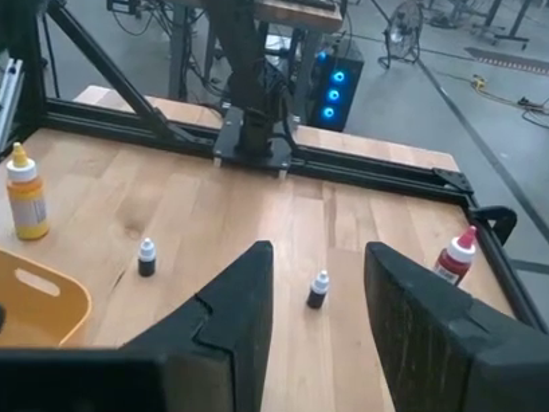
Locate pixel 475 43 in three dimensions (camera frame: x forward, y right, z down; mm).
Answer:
(5252, 2451, -1978)

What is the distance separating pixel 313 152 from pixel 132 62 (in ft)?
8.94

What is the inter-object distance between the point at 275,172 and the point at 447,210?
0.972 ft

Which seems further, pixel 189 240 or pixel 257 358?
pixel 189 240

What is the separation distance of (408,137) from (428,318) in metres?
3.39

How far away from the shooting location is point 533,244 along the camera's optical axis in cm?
242.3

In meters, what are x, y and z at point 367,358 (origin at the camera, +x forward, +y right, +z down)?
(0.458, 0.097, 0.160)

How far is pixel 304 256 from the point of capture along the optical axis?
1.876 ft

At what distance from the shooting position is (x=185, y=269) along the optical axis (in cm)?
51.5

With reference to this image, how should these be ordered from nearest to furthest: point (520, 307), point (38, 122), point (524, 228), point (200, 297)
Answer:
point (200, 297), point (520, 307), point (38, 122), point (524, 228)

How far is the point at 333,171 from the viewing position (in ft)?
2.42

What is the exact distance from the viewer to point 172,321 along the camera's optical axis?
0.221ft

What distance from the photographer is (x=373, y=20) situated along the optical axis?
5.02m

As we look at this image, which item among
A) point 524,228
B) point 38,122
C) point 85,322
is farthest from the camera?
point 524,228

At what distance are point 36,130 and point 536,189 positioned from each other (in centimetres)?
315.9

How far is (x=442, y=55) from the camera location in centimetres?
498.0

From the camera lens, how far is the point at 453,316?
0.07m

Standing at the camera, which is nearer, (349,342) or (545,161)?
(349,342)

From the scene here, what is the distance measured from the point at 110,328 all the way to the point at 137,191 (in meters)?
0.24

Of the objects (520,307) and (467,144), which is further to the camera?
(467,144)

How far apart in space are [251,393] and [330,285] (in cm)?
46.7

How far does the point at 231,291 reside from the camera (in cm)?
7.7

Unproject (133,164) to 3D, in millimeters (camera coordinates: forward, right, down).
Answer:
(670, -217, -64)
